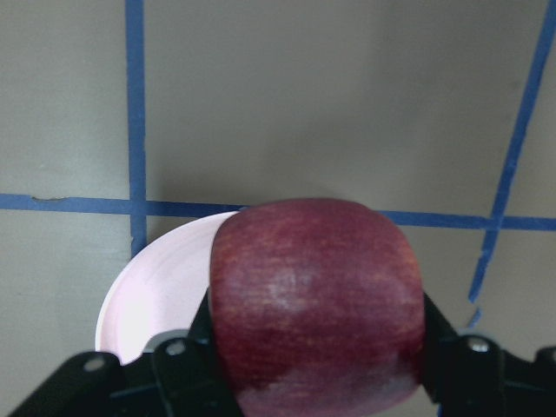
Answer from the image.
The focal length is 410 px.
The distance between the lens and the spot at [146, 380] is 0.099 m.
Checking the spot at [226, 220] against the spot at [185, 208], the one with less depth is the spot at [226, 220].
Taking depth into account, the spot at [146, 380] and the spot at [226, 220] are 0.063 m apart.
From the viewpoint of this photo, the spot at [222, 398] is 0.080 m away.
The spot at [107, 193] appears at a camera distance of 0.252 m.
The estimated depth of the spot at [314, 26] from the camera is 0.232 m.
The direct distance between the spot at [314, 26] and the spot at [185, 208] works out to 0.135 m.
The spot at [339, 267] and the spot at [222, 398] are 0.053 m apart.
